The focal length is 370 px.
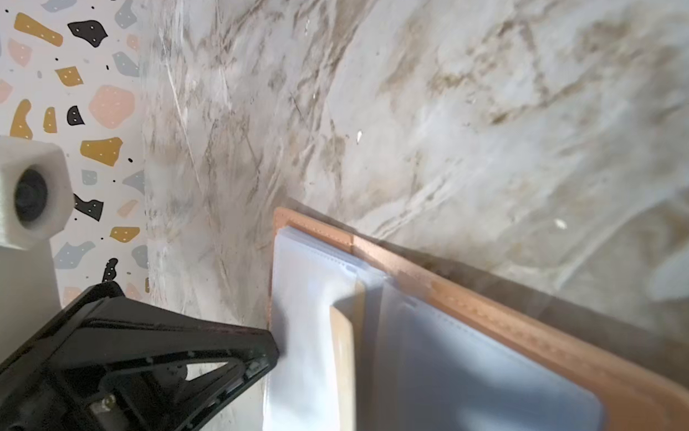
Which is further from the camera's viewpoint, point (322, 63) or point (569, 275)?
point (322, 63)

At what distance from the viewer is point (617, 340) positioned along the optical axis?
0.07 metres

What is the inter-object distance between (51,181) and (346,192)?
10.7cm

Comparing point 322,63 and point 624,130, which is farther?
point 322,63

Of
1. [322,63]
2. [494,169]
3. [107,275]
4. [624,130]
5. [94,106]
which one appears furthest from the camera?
[107,275]

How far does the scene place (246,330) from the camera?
0.524ft

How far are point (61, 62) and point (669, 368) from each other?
69.8 centimetres

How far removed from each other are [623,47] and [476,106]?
3.2 centimetres

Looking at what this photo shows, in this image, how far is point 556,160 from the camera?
0.08 meters

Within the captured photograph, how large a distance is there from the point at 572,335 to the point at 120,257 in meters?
0.69

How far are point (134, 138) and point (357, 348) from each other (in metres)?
0.60

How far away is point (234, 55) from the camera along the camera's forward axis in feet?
0.78

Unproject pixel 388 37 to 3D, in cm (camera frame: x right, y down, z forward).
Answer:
(1.4, -5.2, 12.5)

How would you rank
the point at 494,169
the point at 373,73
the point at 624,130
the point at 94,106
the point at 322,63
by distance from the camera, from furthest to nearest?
the point at 94,106 → the point at 322,63 → the point at 373,73 → the point at 494,169 → the point at 624,130

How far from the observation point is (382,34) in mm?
127

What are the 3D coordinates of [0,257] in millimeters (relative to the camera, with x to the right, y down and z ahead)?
(-121, 14, 133)

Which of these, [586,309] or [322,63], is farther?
[322,63]

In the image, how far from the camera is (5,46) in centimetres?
51.8

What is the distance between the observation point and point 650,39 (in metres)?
0.07

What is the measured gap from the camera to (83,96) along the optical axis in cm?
56.7

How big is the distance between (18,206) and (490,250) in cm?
15.1

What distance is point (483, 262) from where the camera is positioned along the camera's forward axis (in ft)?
0.31

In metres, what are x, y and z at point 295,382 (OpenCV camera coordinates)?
(-0.022, 0.070, 0.162)
